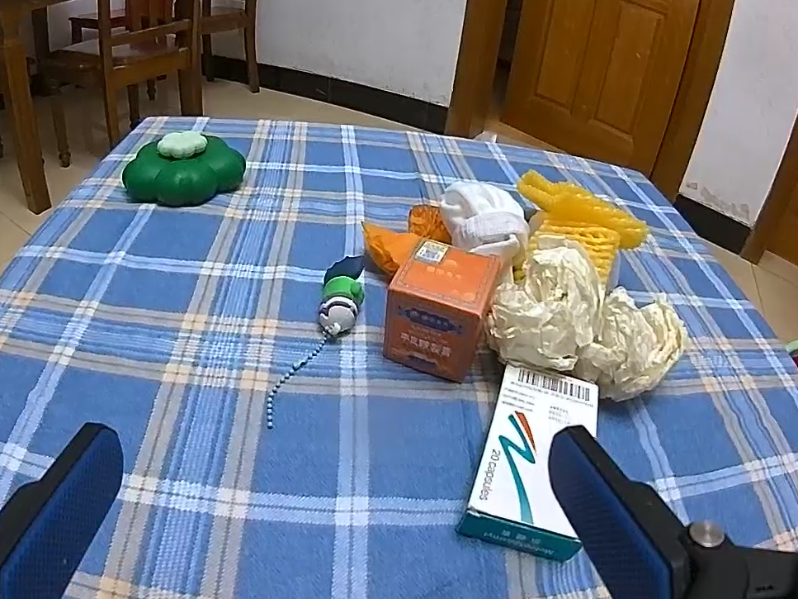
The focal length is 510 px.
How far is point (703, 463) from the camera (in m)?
0.202
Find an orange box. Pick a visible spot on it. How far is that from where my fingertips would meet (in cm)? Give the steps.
Where the fingertips would meet: pixel (338, 413), depth ≈ 13.1 cm
Orange box: pixel (439, 296), depth ≈ 22.2 cm
Forward = object depth - fingertip depth = 22.2 - 13.1 = 9.1 cm
Right of the fingertips ≈ 4.4 cm
Down from the fingertips ≈ -2.8 cm
Total distance = √(forward² + right² + down²) = √(9.1² + 4.4² + (-2.8)²) = 10.5 cm
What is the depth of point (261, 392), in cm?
23.3
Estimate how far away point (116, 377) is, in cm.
23.0
